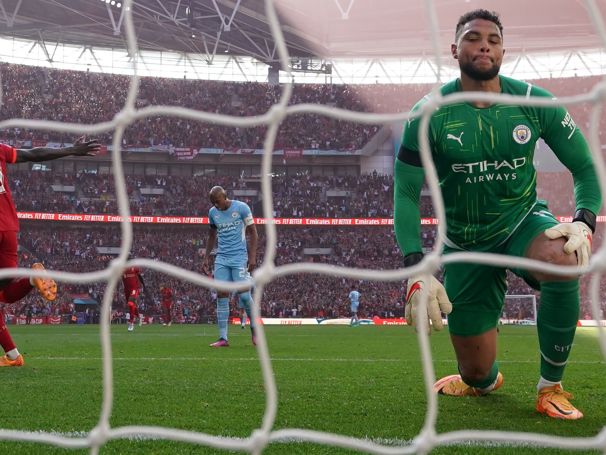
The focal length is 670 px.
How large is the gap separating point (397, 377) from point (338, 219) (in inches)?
1049

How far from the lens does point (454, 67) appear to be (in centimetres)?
5782

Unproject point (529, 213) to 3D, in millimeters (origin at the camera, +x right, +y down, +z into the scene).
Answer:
(1180, -73, 3441)

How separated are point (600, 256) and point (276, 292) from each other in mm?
27482

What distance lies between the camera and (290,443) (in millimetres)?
2565

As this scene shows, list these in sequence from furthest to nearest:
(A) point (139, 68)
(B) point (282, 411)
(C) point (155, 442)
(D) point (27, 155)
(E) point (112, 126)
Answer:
(A) point (139, 68), (D) point (27, 155), (B) point (282, 411), (C) point (155, 442), (E) point (112, 126)

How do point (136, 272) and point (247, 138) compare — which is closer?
point (136, 272)

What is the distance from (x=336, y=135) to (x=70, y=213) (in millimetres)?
13746

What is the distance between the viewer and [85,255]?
99.5 ft

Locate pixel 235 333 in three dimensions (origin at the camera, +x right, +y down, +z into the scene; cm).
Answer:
(-135, 212, 1351)

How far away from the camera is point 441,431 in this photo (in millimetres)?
2853

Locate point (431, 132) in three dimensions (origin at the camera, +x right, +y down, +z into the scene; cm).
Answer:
(68, -50, 348)

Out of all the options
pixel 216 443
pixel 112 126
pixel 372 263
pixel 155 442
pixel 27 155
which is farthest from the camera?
pixel 372 263

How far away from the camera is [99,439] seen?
1642 millimetres

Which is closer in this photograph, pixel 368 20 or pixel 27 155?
pixel 27 155

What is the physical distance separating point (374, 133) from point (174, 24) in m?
11.2

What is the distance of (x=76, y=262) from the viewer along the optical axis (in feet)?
98.6

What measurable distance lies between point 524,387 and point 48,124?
11.3 feet

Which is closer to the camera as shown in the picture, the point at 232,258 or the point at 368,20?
the point at 232,258

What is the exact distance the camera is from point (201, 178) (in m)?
34.0

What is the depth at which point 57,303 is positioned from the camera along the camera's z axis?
27.2 m

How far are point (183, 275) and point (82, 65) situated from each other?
123 ft

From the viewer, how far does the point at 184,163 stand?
115 ft
